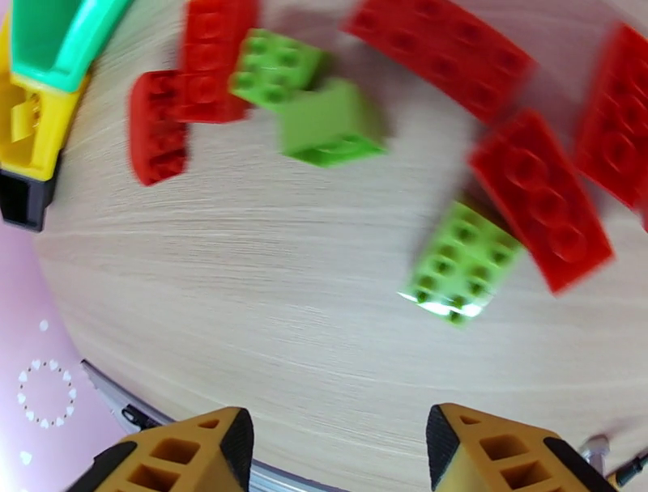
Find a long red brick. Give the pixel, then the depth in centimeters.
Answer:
(539, 198), 10.1 centimeters

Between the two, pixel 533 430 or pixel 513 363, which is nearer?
pixel 533 430

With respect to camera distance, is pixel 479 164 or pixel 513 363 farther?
pixel 513 363

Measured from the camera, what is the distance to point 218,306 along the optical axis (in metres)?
0.226

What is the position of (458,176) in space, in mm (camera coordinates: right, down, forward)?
(50, -32, 130)

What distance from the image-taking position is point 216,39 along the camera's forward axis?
121 millimetres

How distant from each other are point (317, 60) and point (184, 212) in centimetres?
13.3

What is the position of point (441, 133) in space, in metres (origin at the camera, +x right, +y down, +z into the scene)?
(0.042, -0.048, 0.125)

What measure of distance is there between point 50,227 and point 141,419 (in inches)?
13.48

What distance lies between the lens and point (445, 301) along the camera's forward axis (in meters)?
0.133

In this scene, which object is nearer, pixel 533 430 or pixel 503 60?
pixel 533 430

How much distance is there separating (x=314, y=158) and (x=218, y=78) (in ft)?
0.191

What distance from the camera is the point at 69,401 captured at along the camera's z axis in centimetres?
52.0

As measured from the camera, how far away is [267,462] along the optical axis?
1.059 feet

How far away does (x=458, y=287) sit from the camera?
0.128 meters

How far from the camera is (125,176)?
21.4cm

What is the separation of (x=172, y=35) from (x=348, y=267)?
172 millimetres

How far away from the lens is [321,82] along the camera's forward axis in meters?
0.133
